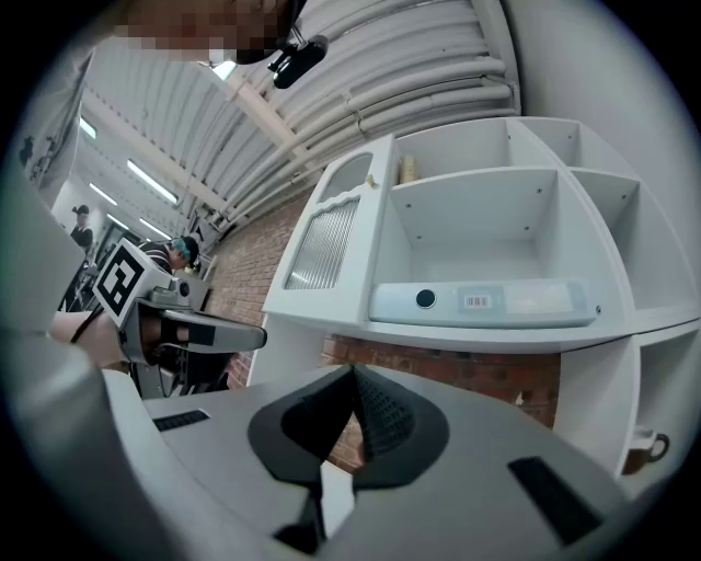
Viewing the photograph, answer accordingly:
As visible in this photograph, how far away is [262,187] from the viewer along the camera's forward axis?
175.0 centimetres

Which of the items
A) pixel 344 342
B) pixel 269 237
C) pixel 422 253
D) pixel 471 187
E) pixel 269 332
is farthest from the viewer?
pixel 269 237

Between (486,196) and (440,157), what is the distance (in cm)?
35.2

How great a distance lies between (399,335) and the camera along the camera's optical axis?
225 millimetres

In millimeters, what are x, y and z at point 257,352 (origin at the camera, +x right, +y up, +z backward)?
(-254, -195, -381)

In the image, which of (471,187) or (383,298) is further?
(471,187)

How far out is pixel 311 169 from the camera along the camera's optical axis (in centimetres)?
143.1

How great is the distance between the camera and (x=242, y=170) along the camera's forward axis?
204.1cm

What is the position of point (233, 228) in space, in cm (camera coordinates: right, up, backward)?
(-257.0, 108.0, -300.5)

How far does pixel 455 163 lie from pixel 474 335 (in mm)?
682

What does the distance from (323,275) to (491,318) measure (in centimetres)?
29.4

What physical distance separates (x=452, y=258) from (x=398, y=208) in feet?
0.774

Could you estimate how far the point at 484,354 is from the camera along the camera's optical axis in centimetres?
36.8

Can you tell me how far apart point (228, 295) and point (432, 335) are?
2100mm

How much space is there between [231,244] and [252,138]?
1857 millimetres

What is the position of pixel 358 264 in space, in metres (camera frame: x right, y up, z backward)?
(0.008, 0.024, -0.282)

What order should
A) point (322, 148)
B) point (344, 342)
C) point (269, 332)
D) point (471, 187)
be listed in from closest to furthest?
point (471, 187) < point (269, 332) < point (344, 342) < point (322, 148)

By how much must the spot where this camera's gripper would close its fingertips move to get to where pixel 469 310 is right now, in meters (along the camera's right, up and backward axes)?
(0.151, 0.013, -0.073)

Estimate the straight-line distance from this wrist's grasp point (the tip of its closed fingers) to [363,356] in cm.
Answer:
50.8

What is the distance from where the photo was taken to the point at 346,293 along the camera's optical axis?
26.9 cm

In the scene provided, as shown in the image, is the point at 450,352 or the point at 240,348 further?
the point at 450,352

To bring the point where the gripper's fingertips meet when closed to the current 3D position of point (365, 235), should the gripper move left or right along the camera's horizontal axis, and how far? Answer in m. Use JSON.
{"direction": "right", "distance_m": 0.029}

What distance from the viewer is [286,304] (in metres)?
0.350

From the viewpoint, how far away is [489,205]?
32.0cm

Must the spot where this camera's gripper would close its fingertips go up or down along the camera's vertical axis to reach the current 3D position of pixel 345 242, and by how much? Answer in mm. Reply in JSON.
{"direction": "up", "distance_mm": 131}

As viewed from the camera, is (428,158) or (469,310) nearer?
(469,310)

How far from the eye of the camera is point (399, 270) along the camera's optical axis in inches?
16.44
